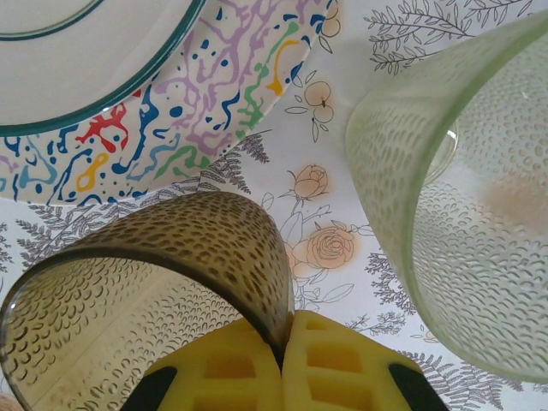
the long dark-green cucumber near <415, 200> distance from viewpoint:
not visible
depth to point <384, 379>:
2 inches
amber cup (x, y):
<171, 257>
